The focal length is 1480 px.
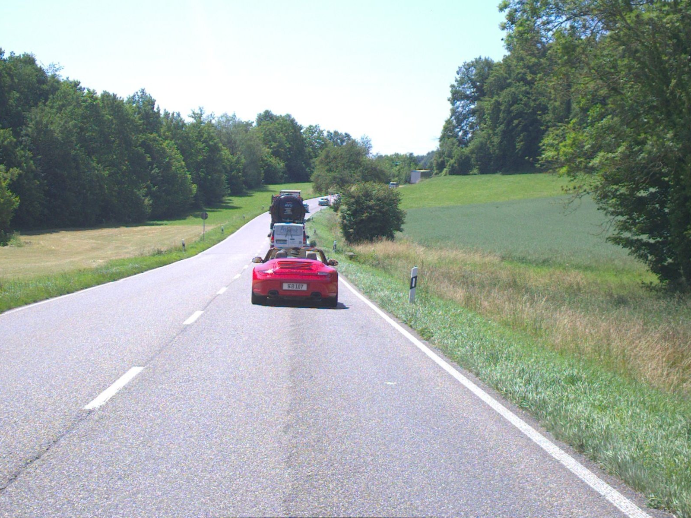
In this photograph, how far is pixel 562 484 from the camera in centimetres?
945

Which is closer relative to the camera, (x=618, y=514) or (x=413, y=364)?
(x=618, y=514)

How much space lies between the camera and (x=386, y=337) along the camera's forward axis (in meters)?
23.0

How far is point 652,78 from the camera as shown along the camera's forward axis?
204 ft

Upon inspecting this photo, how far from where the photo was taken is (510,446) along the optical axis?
440 inches

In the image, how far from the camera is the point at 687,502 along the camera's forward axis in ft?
27.5

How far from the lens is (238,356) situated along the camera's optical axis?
1849 cm

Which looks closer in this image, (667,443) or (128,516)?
(128,516)

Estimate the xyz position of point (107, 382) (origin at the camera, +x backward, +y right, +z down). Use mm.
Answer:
(-14881, -2399, 1239)

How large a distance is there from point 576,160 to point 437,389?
45.5 meters

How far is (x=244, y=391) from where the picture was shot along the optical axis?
14368 mm

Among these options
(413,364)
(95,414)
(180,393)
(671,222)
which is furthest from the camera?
(671,222)

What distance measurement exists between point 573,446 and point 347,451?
1.85 m

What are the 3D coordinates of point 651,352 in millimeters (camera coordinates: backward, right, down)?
(-24227, 4988, 1509)

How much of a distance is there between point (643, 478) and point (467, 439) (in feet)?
7.75

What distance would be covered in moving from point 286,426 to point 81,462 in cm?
247

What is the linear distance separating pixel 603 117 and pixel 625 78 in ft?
12.1

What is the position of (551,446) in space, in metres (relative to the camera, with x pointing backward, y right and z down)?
(-11.23, 1.56, 1.41)

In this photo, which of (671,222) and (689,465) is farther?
(671,222)

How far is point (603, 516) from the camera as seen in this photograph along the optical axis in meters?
8.34

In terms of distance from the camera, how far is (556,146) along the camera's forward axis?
61.8 metres

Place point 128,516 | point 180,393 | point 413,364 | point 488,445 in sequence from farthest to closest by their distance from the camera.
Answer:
1. point 413,364
2. point 180,393
3. point 488,445
4. point 128,516

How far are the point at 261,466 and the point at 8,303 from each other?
19232 mm
